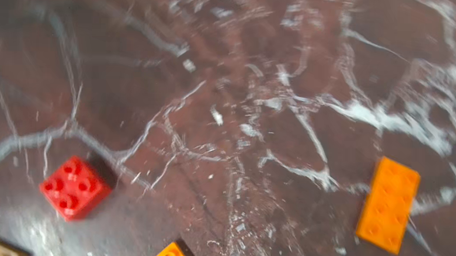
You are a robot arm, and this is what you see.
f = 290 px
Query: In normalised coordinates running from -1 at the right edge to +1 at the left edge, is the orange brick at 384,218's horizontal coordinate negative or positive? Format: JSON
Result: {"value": "negative"}
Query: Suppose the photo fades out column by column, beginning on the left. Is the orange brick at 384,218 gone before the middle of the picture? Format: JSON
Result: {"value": "no"}
